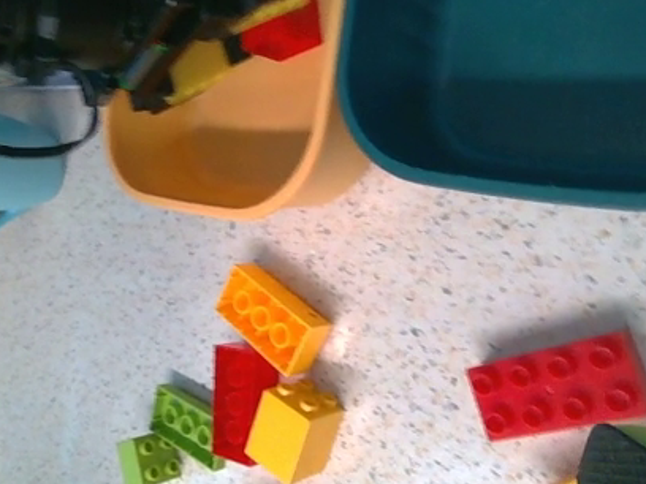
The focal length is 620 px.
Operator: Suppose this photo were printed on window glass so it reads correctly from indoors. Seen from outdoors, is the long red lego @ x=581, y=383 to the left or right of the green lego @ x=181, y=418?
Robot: left
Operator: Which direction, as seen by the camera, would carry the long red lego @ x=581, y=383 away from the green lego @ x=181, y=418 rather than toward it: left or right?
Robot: right
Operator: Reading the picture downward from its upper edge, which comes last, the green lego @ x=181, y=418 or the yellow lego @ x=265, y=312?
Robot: the green lego
